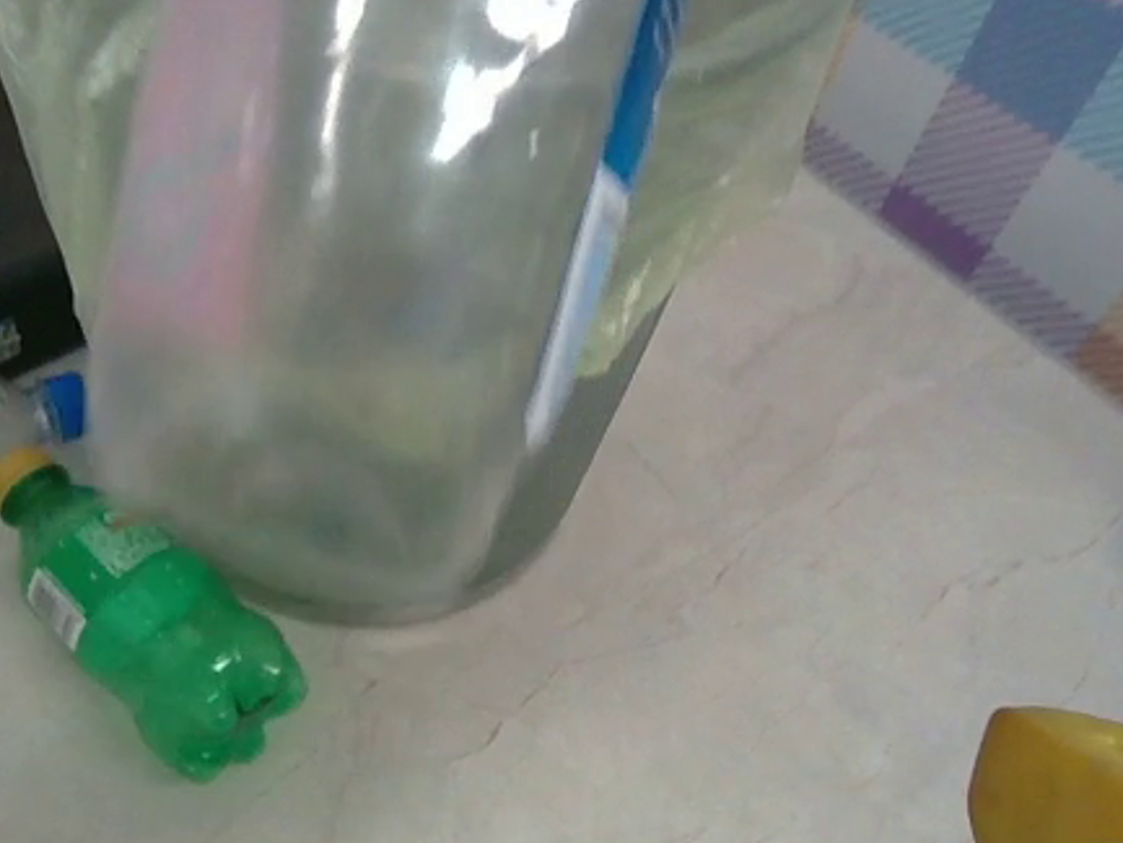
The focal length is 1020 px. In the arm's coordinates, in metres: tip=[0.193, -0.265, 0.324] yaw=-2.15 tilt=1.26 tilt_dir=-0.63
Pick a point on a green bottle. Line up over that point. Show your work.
Green bottle: at (143, 610)
Going straight down, the gripper lands: below the picture
Offset right in the picture ~ -0.075 m
Offset up in the picture ~ 0.170 m
Picture right, in the arm's axes = (cos(yaw), sin(yaw)) = (cos(-2.15), sin(-2.15)) = (-0.547, -0.837)
Picture up, in the arm's axes = (-sin(yaw), cos(yaw)) = (0.837, -0.547)
Move = offset right * picture right + offset up * picture up = -0.075 * (-0.547, -0.837) + 0.170 * (0.837, -0.547) = (0.183, -0.030) m
Goal = tip + move = (0.193, -0.265) + (0.183, -0.030) = (0.376, -0.295) m
Length of the move = sqrt(0.183**2 + (-0.030)**2) = 0.185 m
Lined up to begin with (within 0.02 m)? 0.185 >= 0.02, so no
